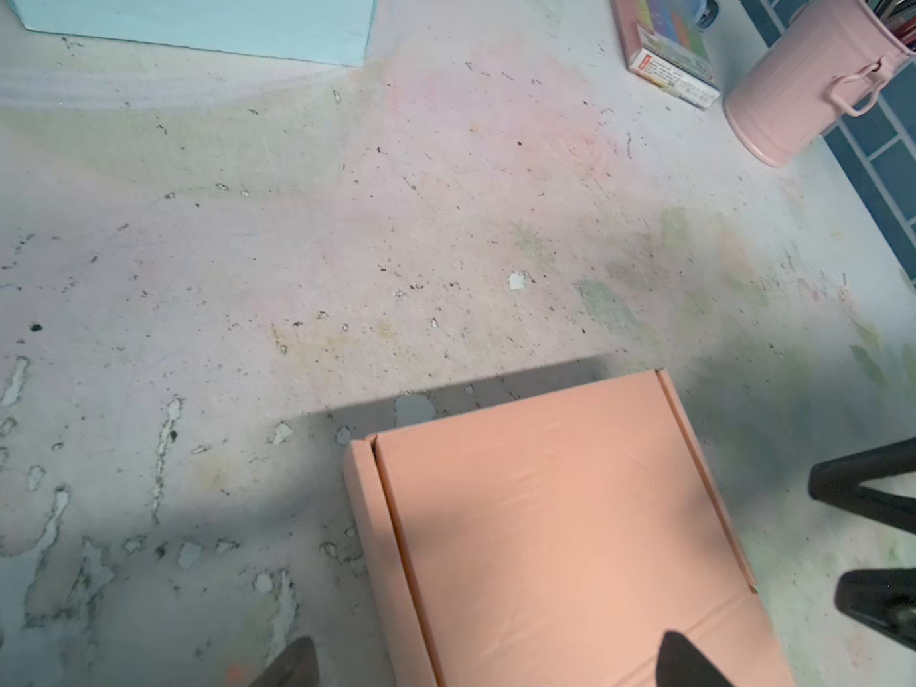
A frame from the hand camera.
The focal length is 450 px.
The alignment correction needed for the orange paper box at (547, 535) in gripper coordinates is 2.5 cm to the right and 2.8 cm down.
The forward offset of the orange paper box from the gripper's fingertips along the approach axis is 6.3 cm.
